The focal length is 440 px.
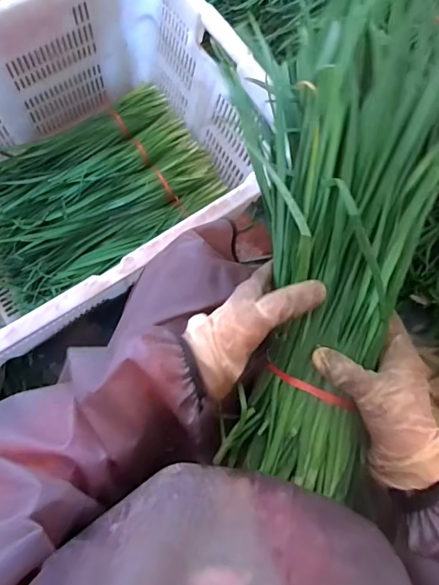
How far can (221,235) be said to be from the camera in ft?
1.86

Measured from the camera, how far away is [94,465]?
312 millimetres

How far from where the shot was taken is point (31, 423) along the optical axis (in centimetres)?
31.2

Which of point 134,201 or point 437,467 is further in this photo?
point 134,201

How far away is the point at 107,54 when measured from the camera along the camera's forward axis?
2.549 ft

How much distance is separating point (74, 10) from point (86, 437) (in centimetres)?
67.6

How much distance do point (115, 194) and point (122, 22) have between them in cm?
32.9

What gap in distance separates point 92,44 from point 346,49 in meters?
0.61

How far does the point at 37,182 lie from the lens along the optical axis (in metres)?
0.79

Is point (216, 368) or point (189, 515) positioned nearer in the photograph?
point (189, 515)

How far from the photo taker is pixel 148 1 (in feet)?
2.23

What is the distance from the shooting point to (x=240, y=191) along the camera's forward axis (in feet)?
1.84

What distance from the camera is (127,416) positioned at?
32.0 cm

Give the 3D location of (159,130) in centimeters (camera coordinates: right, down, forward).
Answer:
(-12.6, -34.0, 85.0)

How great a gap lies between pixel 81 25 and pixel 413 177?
0.64 m

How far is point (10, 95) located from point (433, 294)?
34.53 inches

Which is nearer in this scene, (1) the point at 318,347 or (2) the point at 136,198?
(1) the point at 318,347

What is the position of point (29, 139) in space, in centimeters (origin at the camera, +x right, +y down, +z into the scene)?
(-41.2, -33.1, 85.0)

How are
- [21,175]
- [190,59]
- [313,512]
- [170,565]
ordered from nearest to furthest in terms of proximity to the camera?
1. [170,565]
2. [313,512]
3. [190,59]
4. [21,175]

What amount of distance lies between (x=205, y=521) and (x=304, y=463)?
0.12 metres

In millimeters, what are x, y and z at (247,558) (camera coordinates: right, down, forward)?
(11, 139, 281)

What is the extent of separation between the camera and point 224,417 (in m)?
0.41

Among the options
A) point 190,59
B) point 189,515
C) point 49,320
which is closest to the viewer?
point 189,515
